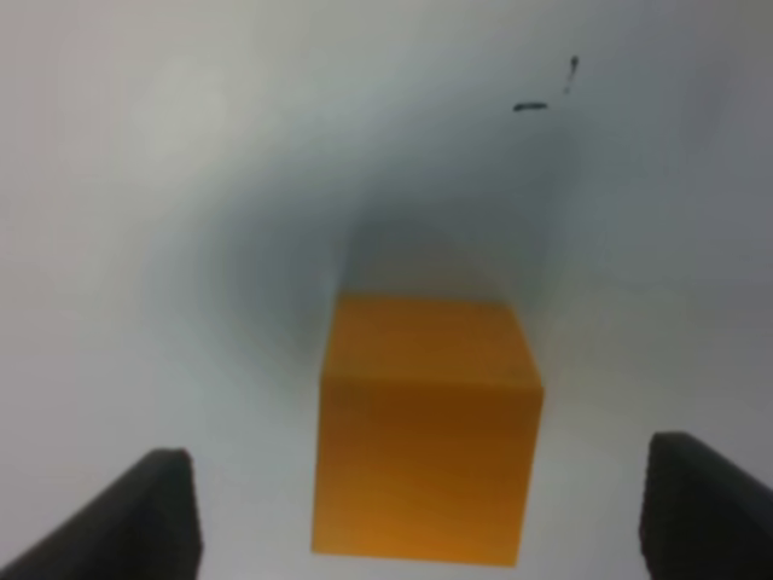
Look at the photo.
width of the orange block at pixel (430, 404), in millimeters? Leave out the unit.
39
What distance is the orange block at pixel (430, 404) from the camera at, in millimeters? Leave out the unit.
129
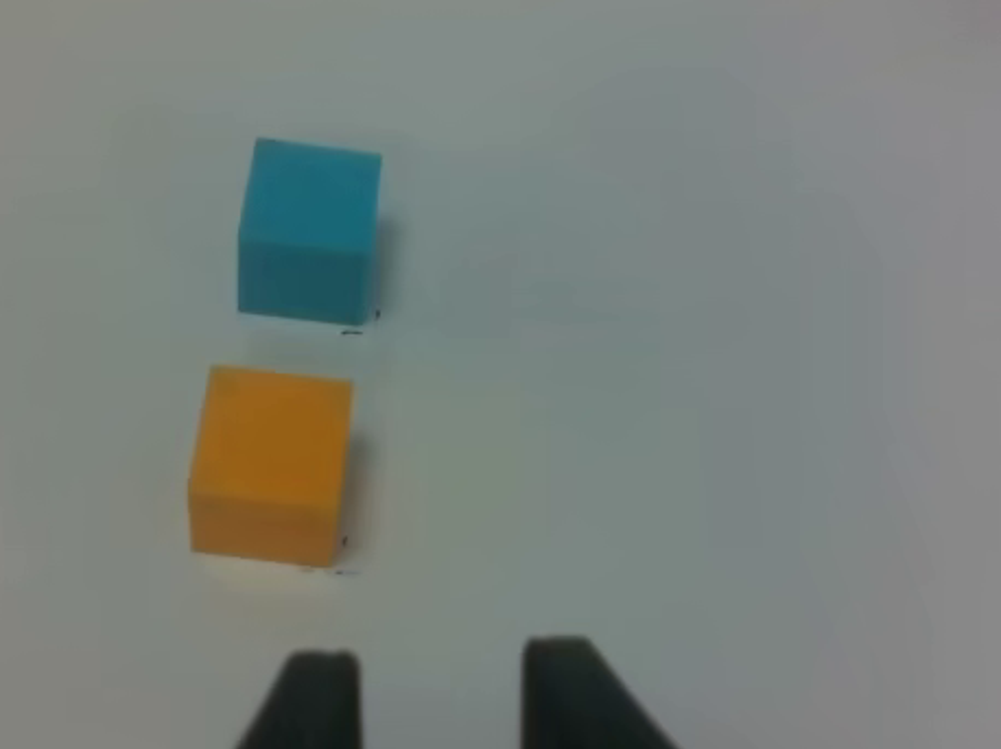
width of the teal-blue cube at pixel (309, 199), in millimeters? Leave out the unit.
40
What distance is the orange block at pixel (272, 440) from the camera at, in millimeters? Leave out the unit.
355
